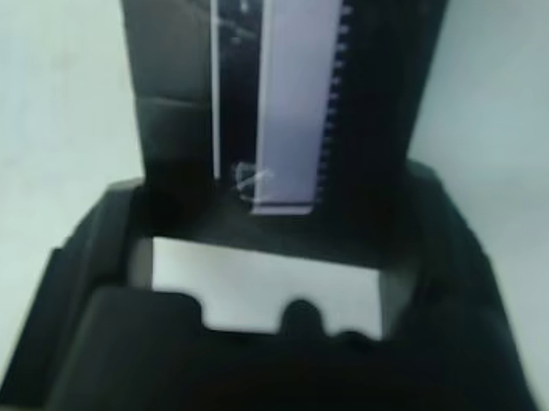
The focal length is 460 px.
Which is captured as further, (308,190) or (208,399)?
(308,190)

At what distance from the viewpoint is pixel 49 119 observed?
13.8 cm

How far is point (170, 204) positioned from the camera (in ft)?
0.335

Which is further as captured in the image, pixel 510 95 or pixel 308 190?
pixel 510 95

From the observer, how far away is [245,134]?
0.091 m

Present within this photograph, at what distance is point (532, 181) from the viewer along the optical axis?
5.75 inches

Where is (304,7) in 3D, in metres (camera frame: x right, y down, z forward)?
(0.005, -0.033, 0.078)

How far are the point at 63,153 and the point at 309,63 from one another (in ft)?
0.301

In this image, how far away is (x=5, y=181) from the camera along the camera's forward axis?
14.1cm

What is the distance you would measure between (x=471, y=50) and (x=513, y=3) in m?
0.017

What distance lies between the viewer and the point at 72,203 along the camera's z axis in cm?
14.4

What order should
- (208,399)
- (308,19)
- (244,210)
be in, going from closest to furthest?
(208,399) → (308,19) → (244,210)

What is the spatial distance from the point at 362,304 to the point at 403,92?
9.7 centimetres

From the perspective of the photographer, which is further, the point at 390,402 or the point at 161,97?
the point at 161,97

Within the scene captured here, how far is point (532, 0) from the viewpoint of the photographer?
13.3 centimetres

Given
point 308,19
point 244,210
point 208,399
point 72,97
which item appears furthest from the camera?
point 72,97

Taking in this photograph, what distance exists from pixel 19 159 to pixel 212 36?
0.296 ft

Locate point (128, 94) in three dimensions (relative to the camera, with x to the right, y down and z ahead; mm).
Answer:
(-44, -34, 138)

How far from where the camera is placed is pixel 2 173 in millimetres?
141

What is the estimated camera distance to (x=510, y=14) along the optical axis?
0.439 feet

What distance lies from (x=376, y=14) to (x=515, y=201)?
0.097 meters

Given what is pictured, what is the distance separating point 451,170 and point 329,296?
5.9cm

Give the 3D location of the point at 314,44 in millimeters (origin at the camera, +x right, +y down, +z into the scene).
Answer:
(7, -28, 81)
